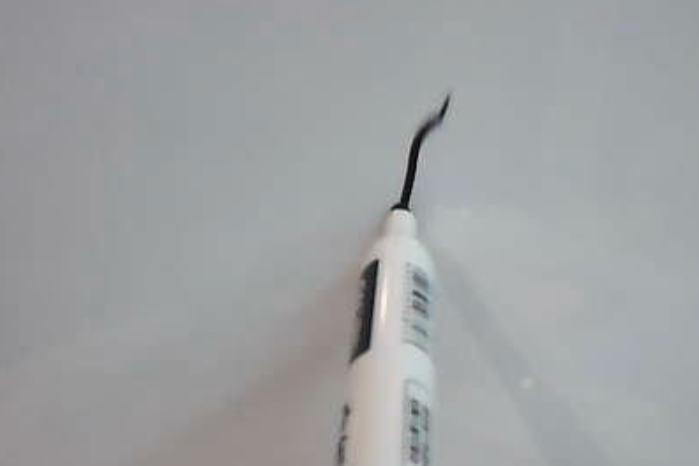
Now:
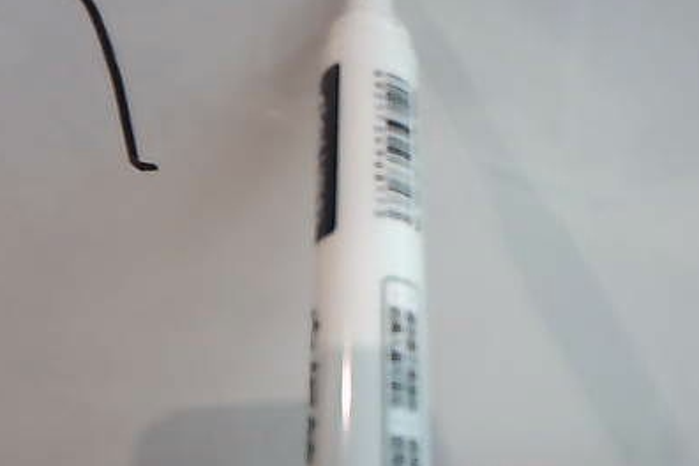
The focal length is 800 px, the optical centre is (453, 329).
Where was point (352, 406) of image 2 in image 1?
moved
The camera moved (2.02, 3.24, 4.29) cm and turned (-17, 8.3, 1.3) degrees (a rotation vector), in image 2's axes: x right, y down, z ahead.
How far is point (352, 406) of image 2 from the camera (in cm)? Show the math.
In image 1: it moved, so can't triangulate
Depth: about 10.5 cm
